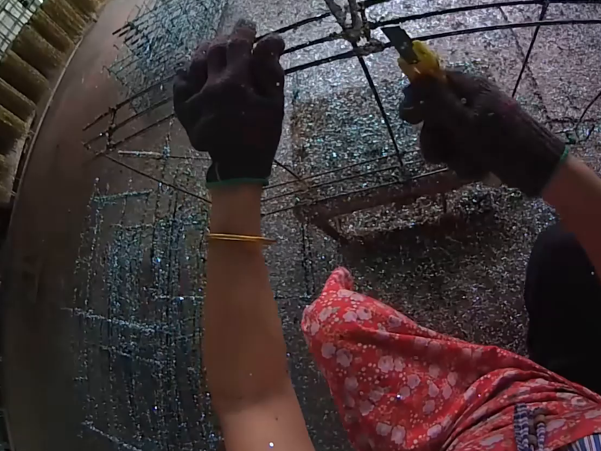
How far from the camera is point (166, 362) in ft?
2.495

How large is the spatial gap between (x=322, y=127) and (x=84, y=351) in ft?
3.318

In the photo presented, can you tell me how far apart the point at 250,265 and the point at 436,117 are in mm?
193

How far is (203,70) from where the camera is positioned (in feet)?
0.926

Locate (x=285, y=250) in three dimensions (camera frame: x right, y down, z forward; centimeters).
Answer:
(-4.6, 7.3, 98.0)

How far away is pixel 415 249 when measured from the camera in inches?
31.65

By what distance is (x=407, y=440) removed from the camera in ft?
1.137

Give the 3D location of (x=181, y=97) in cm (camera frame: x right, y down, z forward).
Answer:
(-12.2, -12.1, 29.7)

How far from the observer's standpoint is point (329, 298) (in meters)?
0.451

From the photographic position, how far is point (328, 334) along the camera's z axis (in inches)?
16.37

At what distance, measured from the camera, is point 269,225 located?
40.45 inches

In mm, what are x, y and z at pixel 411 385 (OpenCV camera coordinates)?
(135, 212, 381)

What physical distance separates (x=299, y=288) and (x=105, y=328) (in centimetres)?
64.9

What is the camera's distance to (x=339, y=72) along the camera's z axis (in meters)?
1.084

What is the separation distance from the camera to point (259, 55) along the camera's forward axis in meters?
0.264
